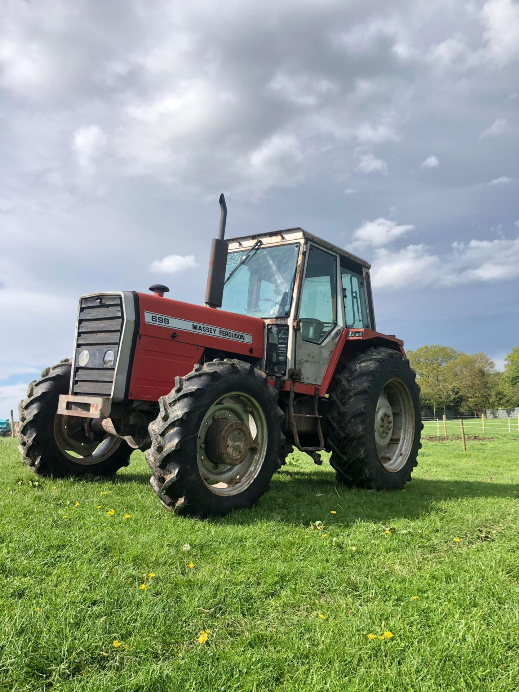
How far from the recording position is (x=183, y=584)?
2.92 meters

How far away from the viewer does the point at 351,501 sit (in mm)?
5328

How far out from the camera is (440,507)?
5148 millimetres

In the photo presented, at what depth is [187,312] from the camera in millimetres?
5055

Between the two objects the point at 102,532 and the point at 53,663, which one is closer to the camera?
the point at 53,663

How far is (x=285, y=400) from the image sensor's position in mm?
5703

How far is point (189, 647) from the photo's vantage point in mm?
2361

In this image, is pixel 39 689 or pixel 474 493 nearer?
pixel 39 689

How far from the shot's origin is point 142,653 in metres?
2.27

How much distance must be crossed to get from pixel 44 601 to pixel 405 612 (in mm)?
1980

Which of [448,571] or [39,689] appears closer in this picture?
[39,689]

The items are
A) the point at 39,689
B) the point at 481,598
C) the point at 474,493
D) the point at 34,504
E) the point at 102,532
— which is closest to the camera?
the point at 39,689

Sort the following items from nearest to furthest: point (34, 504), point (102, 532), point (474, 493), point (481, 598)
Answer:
point (481, 598) < point (102, 532) < point (34, 504) < point (474, 493)

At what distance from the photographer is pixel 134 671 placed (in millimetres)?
2152

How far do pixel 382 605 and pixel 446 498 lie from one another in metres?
3.32

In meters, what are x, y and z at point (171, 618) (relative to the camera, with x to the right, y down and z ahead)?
(-0.46, 1.41, 2.55)

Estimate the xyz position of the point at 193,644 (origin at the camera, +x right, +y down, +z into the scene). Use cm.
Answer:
(-32, 144, 239)

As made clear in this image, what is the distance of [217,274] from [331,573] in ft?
9.51

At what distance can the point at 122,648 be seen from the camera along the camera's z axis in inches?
90.7

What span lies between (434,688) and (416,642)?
35cm

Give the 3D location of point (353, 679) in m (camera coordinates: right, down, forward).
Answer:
(0.42, 1.48, 2.20)

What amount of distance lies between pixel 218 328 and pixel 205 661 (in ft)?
11.4

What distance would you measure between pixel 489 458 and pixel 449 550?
10.0 m
